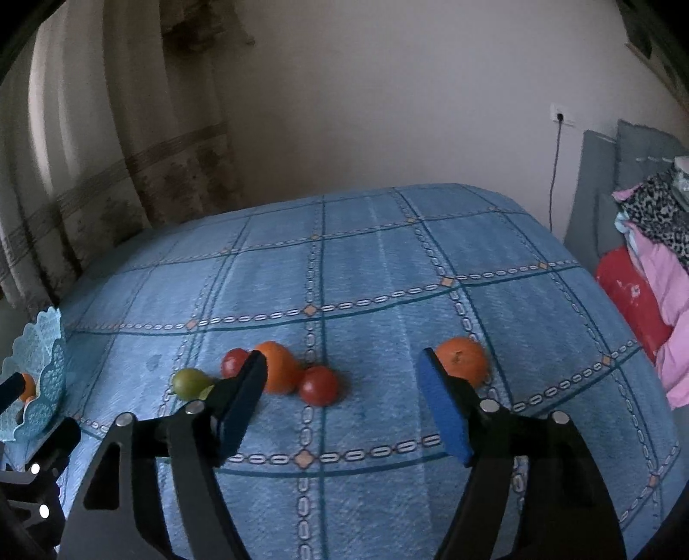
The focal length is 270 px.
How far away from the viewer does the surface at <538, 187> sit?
99.0 cm or so.
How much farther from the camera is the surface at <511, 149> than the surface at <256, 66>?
Around 16.4 cm, I think.
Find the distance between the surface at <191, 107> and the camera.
The surface at <191, 107> sits about 73.8 cm away.
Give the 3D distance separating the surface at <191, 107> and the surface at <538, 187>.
Close to 159.7 cm.
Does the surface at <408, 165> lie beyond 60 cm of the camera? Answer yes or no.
yes
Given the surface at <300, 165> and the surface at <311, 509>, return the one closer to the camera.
The surface at <311, 509>.
